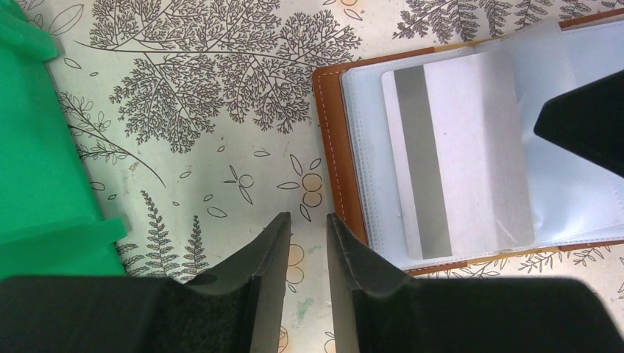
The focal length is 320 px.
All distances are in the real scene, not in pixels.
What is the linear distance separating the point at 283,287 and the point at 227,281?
56 millimetres

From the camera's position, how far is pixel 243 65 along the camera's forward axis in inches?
5.89

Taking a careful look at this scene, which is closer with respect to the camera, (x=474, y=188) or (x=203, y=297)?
(x=203, y=297)

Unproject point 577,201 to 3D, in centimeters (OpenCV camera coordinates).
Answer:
(11.0, 0.9, 13.0)

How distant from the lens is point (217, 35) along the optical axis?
14.9 cm

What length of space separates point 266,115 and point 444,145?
0.082 meters

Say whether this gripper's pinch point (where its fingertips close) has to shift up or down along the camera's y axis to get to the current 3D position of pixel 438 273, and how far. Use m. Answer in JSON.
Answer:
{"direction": "down", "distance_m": 0.027}

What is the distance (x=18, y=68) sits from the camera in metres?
0.128

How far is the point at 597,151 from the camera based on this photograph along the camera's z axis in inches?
3.59

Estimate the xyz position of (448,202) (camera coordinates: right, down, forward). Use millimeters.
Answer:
(60, 10, 140)

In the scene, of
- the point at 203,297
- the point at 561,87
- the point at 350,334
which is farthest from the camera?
the point at 561,87

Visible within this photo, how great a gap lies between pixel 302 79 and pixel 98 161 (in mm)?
105

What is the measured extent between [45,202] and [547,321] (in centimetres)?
15.1

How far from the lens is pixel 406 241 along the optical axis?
14.2cm

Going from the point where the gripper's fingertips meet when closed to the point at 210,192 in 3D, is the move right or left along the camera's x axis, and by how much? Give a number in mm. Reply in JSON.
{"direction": "left", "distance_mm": 47}

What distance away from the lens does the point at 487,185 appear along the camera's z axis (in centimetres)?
13.7

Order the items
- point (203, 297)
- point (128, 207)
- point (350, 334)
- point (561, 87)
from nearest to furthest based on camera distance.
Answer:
point (203, 297) < point (350, 334) < point (561, 87) < point (128, 207)

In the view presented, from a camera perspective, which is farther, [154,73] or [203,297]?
[154,73]

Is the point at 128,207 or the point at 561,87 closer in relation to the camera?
the point at 561,87

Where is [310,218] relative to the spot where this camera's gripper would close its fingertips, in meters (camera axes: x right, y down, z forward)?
(0.001, 0.000, 0.003)

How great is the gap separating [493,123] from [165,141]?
0.149 metres

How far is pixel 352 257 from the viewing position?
92 millimetres

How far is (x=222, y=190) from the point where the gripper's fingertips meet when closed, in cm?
4.4

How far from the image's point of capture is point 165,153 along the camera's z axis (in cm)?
15.1

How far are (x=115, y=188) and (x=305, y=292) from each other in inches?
4.11

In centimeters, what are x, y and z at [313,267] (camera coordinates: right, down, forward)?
(0.0, 4.2, 15.4)

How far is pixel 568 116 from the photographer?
97 mm
